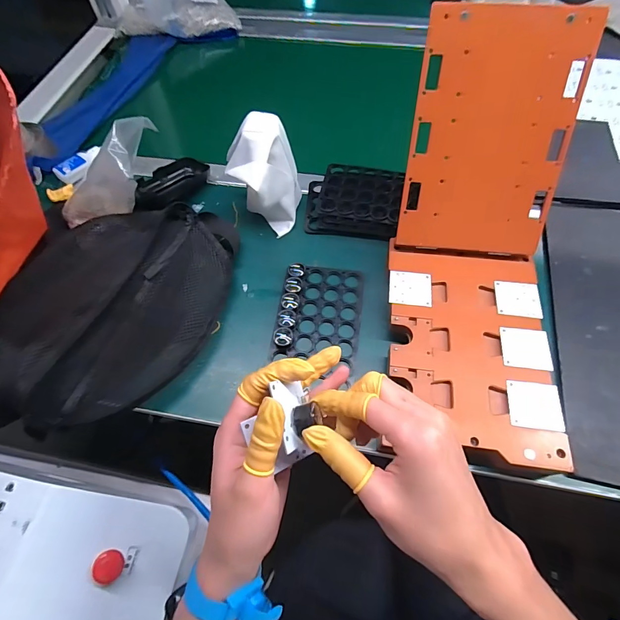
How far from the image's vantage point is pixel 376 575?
1.437 feet

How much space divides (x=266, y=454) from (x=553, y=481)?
0.984 feet

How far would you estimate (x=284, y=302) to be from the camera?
43.6cm

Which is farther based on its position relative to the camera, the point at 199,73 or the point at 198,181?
the point at 199,73

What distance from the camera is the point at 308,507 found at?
0.493 metres

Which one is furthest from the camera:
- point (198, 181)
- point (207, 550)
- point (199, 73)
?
point (199, 73)

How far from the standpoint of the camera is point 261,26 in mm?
776

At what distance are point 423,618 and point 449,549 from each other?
0.941 feet

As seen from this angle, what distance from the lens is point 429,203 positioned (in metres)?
0.411

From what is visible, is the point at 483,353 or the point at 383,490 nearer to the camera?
the point at 383,490

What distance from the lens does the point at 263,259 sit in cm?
48.5

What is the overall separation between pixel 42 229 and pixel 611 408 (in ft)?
2.253

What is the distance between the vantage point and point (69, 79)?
28.42 inches

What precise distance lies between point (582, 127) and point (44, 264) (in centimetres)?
79.1

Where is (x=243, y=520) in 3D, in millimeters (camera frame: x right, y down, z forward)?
(-41, 132, 226)

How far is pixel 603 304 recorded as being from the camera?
1.416ft

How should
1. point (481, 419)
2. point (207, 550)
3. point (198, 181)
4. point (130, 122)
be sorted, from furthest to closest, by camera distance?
point (198, 181) → point (130, 122) → point (481, 419) → point (207, 550)

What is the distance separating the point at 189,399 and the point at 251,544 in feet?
0.648

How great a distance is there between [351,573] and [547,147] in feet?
1.762

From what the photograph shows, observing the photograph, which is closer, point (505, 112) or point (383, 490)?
point (383, 490)

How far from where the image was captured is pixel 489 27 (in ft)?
1.134

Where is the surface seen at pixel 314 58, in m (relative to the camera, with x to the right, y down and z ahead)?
(0.010, -0.587, 0.842)

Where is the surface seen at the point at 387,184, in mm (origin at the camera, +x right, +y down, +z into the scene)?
(109, -176, 505)
